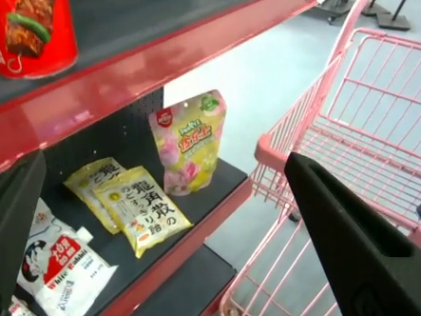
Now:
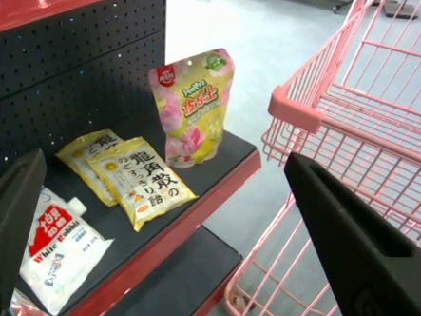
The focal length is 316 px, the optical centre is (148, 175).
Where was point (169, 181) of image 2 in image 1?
[167, 210]
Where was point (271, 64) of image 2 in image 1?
[267, 76]
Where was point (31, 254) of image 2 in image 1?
[45, 282]
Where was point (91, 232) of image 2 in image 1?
[98, 260]
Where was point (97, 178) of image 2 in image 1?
[102, 207]
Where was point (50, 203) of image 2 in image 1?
[61, 233]
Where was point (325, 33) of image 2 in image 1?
[319, 45]
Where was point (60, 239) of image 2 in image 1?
[70, 267]
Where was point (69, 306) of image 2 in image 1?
out of view
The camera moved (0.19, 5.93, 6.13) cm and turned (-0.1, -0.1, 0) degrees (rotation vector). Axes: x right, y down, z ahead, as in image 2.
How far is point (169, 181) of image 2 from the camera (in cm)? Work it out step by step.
Match in image 1: (167, 210)
Lens distortion: small
Corrected for the turn = (167, 210) rotated by (0.1, 0.1, 0) degrees = (168, 209)
Parallax in y = 209 − 181 = 28 px
Pixels from centre = 209 − 175 = 34 px
Depth = (focal length × move down − pixels from centre × move ahead) / parallax = (316 × 5.93 − 34 × 6.13) / 28 = (1873.88 − 208.42) / 28 = 1665.46 / 28 = 59.5 cm
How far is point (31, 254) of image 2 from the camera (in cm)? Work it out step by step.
Match in image 1: (45, 282)
Lens distortion: small
Corrected for the turn = (45, 282) rotated by (0.1, 0.1, 0) degrees = (46, 281)
Parallax in y = 281 − 254 = 27 px
Pixels from centre = 281 − 175 = 106 px
Depth = (focal length × move down − pixels from centre × move ahead) / parallax = (316 × 5.93 − 106 × 6.13) / 27 = (1873.88 − 649.78) / 27 = 1224.1 / 27 = 45.3 cm
